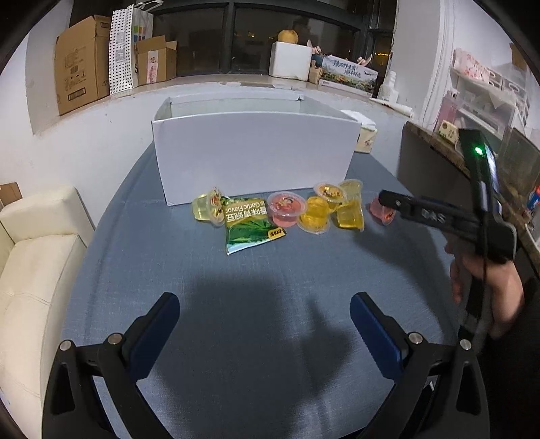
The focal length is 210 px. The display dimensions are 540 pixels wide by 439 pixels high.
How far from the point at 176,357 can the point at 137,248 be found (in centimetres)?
13.3

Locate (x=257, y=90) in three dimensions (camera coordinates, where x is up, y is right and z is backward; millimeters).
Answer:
(384, -25, -460)

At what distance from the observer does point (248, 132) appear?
0.726 feet

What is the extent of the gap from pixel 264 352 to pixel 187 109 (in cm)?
41.9

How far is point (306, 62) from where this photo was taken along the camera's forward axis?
0.67 metres

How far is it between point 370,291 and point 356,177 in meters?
0.26

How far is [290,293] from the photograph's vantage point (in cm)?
19.2

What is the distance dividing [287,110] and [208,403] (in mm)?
502

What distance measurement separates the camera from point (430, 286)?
20.7cm

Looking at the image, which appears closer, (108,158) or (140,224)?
(140,224)

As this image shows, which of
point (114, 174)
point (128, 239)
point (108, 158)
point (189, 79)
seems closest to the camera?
point (128, 239)

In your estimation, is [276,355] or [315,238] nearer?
[276,355]

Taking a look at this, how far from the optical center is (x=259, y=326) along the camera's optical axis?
167 mm

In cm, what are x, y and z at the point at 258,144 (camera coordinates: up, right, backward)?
(10.9, -1.0, -23.7)

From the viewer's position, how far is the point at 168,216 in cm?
24.8

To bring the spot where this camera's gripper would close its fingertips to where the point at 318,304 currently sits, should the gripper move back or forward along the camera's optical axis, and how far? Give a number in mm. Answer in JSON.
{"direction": "forward", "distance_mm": 57}

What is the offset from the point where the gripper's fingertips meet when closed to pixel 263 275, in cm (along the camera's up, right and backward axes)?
(-0.7, -0.3, -7.4)

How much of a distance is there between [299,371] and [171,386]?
0.10m

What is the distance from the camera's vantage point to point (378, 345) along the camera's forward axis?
71mm

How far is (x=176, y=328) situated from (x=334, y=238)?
0.20m

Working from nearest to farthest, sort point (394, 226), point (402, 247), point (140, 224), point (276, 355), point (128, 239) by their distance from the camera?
point (276, 355) → point (128, 239) → point (140, 224) → point (402, 247) → point (394, 226)

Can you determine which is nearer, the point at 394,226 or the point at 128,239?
the point at 128,239

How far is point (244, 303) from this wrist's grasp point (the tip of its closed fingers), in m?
0.06

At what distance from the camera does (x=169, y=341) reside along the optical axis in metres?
0.14

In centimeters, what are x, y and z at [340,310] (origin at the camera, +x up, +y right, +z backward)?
(-7.5, 7.2, -18.4)

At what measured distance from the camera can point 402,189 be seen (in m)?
0.38

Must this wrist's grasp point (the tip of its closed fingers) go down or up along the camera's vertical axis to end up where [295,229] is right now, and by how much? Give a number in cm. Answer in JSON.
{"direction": "up", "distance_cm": 4.0}
